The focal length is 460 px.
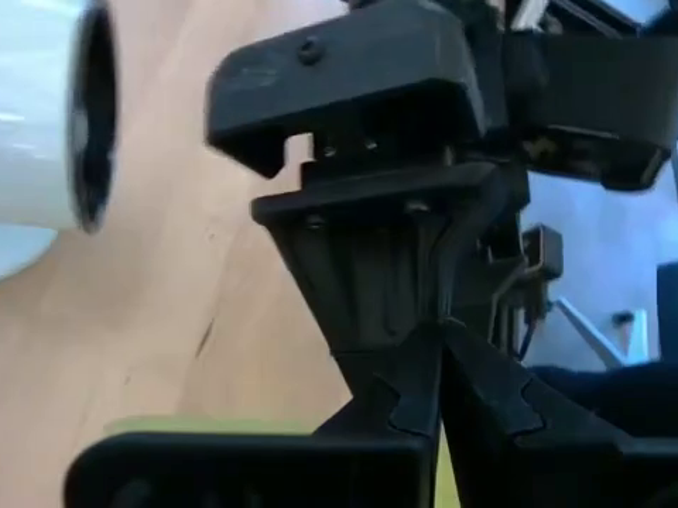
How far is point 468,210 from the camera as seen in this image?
0.368ft

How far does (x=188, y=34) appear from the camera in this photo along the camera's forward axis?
40.7 cm

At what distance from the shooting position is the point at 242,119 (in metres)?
0.100

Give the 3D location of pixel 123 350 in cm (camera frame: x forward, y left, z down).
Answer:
(30.4, 13.7, 6.2)

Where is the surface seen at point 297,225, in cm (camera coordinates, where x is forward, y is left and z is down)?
(12.6, 1.1, -0.8)

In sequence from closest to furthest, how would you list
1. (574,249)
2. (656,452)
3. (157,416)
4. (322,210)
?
1. (656,452)
2. (322,210)
3. (157,416)
4. (574,249)

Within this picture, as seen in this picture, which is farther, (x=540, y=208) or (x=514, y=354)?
(x=540, y=208)

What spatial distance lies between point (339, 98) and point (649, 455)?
0.260ft

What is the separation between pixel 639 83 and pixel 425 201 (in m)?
0.082

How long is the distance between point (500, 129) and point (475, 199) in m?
0.040

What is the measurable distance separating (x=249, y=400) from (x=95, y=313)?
0.114 meters

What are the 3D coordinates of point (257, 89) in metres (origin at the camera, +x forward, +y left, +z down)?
(0.100, 0.017, -0.035)

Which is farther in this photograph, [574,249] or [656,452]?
[574,249]

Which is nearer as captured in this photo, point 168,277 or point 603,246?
point 168,277

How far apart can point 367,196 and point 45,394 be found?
0.266 metres

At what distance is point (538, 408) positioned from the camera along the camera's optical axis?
61 mm

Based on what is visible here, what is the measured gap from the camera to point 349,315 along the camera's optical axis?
0.130 m

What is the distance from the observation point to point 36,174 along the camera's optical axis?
19.6 cm

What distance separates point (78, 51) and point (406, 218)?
152 millimetres

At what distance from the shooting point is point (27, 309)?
0.964 feet

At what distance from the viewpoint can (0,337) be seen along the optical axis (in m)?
0.284

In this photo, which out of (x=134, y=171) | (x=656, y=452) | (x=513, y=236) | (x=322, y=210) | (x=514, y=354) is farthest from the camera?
(x=514, y=354)

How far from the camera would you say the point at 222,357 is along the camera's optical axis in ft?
1.060
